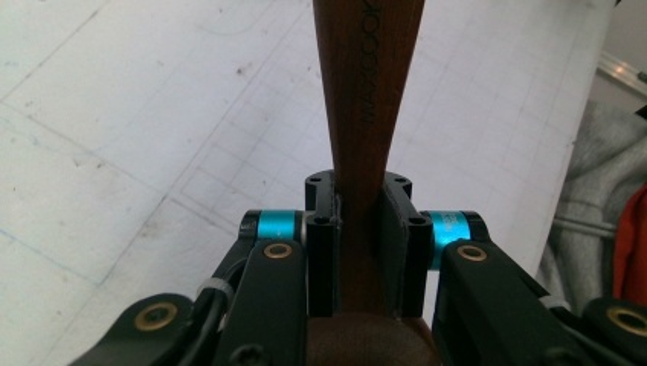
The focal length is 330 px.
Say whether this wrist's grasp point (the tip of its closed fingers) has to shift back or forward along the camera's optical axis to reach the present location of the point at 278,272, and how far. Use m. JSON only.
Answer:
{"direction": "back", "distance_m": 0.049}

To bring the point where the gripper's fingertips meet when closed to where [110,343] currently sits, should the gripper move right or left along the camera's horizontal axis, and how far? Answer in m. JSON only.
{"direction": "left", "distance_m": 0.042}

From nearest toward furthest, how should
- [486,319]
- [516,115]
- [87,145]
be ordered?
[486,319] < [87,145] < [516,115]

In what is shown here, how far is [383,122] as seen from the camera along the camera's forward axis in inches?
3.30

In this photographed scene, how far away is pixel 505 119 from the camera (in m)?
0.267

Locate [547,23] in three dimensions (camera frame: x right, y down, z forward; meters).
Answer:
(0.209, -0.149, 0.307)

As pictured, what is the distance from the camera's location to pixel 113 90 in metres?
0.228

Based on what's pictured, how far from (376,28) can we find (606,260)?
0.346 meters

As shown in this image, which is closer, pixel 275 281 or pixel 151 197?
pixel 275 281

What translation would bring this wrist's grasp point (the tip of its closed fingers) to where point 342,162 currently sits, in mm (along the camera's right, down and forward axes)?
(-4, -13, -21)

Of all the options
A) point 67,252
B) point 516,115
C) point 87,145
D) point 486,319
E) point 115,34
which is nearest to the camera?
point 486,319

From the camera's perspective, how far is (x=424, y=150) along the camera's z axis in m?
0.248

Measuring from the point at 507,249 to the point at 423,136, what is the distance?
0.329 feet

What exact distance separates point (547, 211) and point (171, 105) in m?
0.284

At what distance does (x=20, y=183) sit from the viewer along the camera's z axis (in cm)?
20.2

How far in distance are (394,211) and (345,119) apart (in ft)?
0.091

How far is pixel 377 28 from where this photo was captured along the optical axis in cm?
6.8

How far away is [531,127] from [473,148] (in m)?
0.059

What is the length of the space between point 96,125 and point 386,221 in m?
0.215

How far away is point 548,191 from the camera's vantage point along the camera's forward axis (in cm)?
25.2

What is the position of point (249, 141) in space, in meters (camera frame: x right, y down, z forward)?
(-0.052, -0.029, 0.231)

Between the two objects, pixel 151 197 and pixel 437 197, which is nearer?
pixel 151 197

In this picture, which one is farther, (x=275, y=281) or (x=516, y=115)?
(x=516, y=115)

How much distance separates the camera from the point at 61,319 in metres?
0.184

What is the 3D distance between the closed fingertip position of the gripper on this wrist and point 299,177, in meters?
0.118

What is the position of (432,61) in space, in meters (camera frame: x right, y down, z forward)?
(0.091, -0.101, 0.274)

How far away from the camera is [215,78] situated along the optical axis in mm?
242
